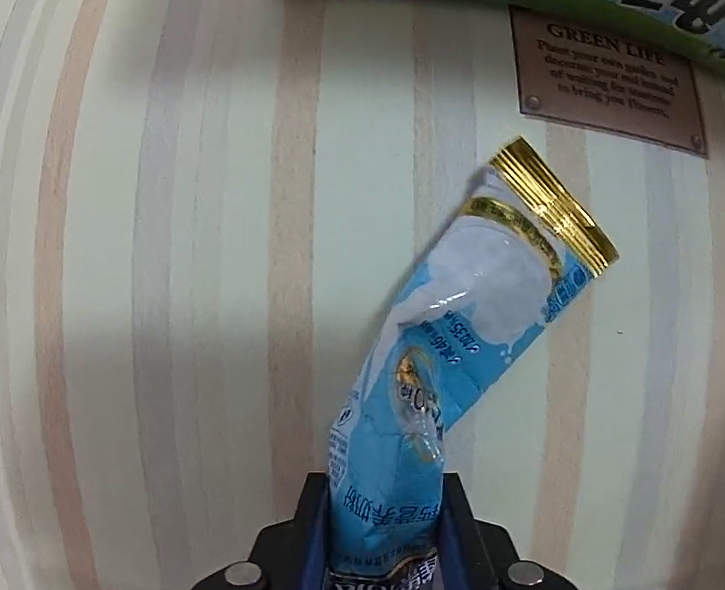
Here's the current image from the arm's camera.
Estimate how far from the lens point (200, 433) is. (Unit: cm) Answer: 13.4 cm
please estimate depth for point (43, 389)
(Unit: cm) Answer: 13.6 cm
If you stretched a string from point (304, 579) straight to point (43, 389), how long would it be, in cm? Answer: 12.5 cm
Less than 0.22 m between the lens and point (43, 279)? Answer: Yes
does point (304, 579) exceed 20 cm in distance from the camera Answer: No
